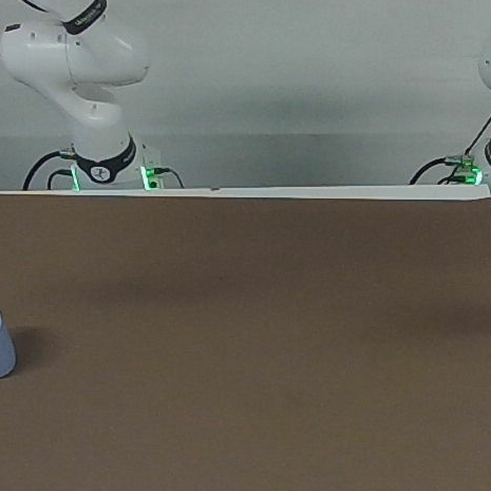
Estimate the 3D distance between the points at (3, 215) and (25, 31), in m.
0.33
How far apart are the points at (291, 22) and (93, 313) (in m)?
0.96
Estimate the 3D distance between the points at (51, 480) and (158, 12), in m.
1.18
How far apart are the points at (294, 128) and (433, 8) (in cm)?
48.6
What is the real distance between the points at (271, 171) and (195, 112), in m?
0.30
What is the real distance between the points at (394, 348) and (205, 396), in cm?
30.9
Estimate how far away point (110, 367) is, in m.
1.02
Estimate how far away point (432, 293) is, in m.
1.12
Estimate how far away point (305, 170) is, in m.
2.00
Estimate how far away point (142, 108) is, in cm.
179.4
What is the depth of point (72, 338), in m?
1.04
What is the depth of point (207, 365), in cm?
102.2
